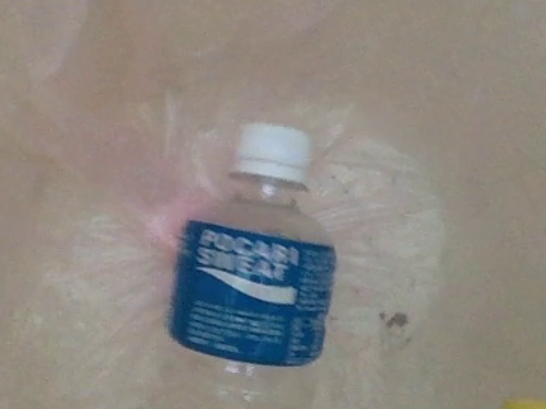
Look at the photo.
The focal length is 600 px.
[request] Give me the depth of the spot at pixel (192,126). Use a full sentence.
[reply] The spot at pixel (192,126) lies at roughly 28.0 centimetres from the camera.
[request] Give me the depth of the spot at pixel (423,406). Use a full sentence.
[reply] The spot at pixel (423,406) lies at roughly 27.9 centimetres from the camera.
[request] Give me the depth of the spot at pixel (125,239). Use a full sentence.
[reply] The spot at pixel (125,239) lies at roughly 27.6 centimetres from the camera.
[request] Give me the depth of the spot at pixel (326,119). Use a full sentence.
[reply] The spot at pixel (326,119) lies at roughly 28.3 centimetres from the camera.
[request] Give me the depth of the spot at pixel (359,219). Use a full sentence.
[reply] The spot at pixel (359,219) lies at roughly 28.3 centimetres from the camera.
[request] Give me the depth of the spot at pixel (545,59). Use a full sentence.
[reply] The spot at pixel (545,59) lies at roughly 28.6 centimetres from the camera.
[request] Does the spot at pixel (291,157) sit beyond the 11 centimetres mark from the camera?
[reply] Yes
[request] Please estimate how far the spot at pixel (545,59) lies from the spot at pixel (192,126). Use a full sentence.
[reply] The distance separating the spot at pixel (545,59) and the spot at pixel (192,126) is roughly 16.8 centimetres.
